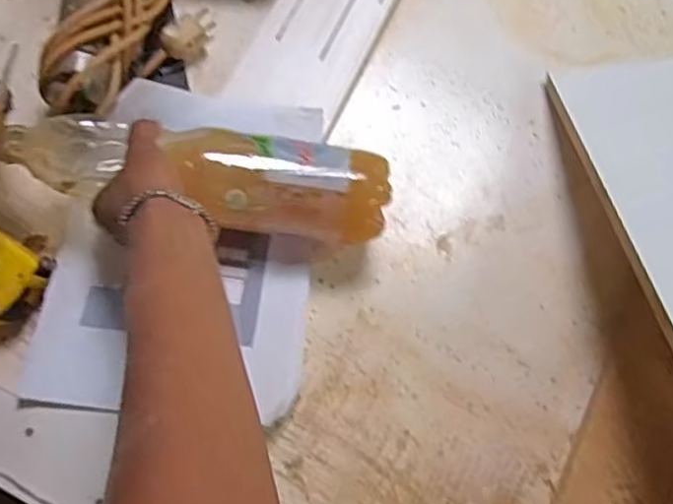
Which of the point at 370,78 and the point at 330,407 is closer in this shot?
the point at 330,407

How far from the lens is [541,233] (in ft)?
2.160

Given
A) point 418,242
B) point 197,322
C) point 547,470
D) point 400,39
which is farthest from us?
point 400,39

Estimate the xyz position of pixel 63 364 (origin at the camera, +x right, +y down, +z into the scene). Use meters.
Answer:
(-0.226, 0.092, 0.565)

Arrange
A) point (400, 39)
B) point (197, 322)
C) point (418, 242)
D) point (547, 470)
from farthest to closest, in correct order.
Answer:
point (400, 39) → point (418, 242) → point (547, 470) → point (197, 322)

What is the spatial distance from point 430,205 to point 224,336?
1.042ft

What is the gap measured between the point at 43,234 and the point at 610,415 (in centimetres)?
53.9

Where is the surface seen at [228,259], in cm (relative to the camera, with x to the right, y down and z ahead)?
(-9.7, 0.5, 60.2)

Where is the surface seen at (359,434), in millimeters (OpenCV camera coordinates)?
(19, 153, 585)

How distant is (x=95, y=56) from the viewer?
614 mm

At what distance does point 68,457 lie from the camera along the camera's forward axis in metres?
0.545

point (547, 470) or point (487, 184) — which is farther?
point (487, 184)

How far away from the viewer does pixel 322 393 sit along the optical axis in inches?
23.33

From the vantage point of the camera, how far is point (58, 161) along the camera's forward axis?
0.543 metres

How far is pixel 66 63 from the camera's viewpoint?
2.003ft

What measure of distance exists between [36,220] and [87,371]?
17.1 centimetres

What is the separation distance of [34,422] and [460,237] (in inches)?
15.93

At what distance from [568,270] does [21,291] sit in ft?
1.627

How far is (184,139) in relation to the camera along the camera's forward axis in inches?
21.56

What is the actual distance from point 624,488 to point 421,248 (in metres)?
0.262

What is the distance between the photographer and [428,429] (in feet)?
1.935

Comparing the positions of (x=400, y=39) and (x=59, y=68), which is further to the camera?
(x=400, y=39)

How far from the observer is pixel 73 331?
57.3 centimetres
